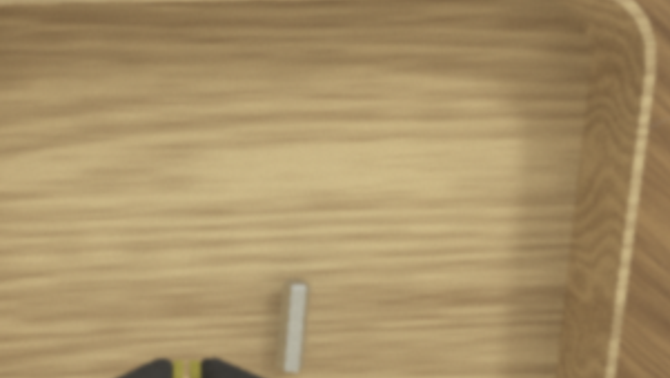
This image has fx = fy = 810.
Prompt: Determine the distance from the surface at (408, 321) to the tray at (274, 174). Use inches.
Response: Estimated: 2.9 in.

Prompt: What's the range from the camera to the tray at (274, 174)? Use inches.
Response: Around 10.6 in.

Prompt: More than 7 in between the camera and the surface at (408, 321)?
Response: Yep.

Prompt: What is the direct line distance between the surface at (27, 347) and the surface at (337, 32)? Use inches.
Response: About 5.9 in, straight-line.

